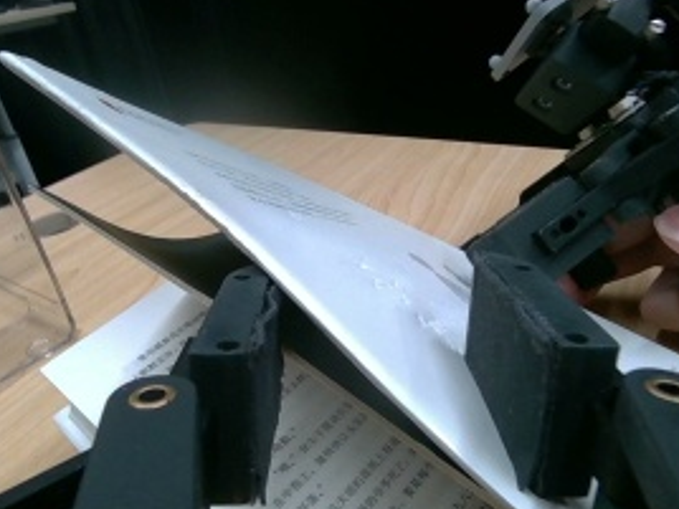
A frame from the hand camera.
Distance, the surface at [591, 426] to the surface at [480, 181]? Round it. Somewhere around 37 cm.
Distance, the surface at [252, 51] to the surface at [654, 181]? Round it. Somewhere around 140 cm.
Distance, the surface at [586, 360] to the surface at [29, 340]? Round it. Somewhere around 31 cm.
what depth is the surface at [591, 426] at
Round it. It's roughly 7 cm from the lens.
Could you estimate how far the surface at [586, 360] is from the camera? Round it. I'd estimate 7 cm.
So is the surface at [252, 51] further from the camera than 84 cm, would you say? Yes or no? yes
